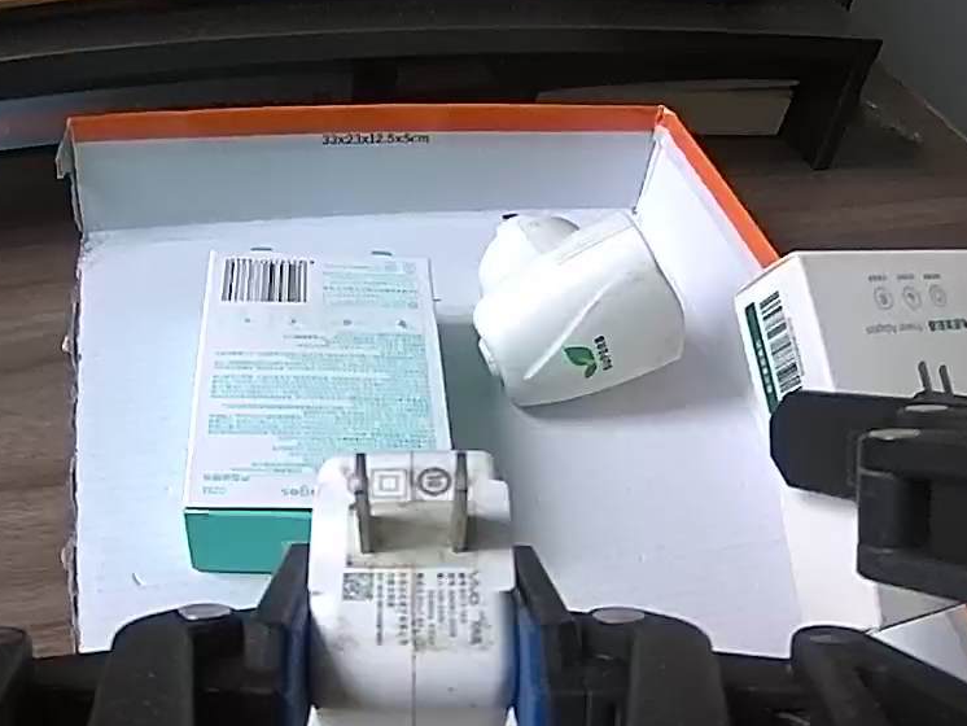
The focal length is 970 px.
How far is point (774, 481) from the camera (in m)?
0.295
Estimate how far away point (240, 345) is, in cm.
26.9
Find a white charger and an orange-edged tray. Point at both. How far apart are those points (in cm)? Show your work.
White charger: at (414, 632), depth ≈ 11.6 cm
Orange-edged tray: at (716, 191), depth ≈ 33.1 cm
Gap across the image ≈ 14.2 cm
Depth gap = 33.1 − 11.6 = 21.5 cm
Total distance = √(gap across the image² + depth gap²) = √(14.2² + 21.5²) = 25.8 cm
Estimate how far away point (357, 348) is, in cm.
27.2
